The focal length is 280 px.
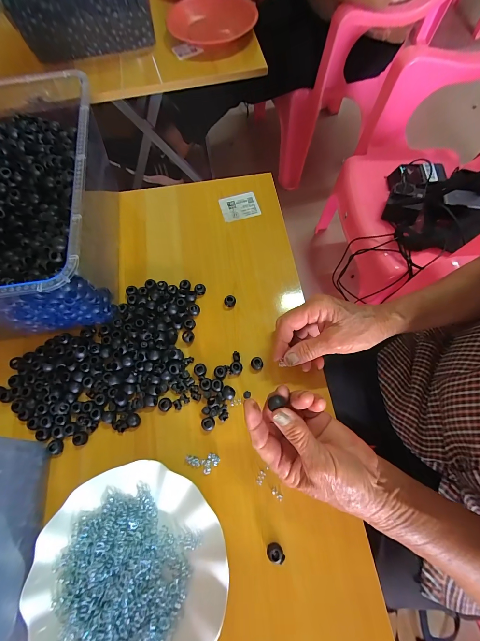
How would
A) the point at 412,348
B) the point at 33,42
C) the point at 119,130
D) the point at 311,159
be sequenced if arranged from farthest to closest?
the point at 311,159 > the point at 119,130 > the point at 33,42 > the point at 412,348

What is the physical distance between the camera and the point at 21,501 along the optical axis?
27.7cm

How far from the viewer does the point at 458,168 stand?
71.9 cm

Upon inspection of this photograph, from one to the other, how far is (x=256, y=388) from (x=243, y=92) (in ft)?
3.072

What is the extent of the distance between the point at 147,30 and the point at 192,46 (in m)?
0.094

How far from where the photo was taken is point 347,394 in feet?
1.401

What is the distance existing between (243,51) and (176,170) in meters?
0.503

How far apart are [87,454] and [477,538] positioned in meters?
0.392

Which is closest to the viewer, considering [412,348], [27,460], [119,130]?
[27,460]

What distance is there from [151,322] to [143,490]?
0.192 meters

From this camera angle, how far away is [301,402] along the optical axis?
0.818ft

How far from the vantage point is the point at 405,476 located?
268mm

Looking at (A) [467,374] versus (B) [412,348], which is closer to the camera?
(A) [467,374]

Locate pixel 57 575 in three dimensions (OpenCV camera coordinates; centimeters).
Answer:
(-17.4, 24.3, 26.2)

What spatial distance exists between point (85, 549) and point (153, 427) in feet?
0.405

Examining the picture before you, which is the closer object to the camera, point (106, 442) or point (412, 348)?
point (106, 442)

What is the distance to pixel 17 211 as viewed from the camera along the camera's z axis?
367mm

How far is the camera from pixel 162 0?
0.694m

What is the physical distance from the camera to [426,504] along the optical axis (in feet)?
0.815

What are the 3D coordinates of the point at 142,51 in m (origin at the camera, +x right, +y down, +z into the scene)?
(-0.214, -0.586, 0.601)

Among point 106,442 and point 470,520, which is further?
point 106,442

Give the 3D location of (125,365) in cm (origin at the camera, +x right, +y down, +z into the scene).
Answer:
(-13.9, 5.4, 33.5)

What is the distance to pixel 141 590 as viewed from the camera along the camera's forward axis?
258 millimetres
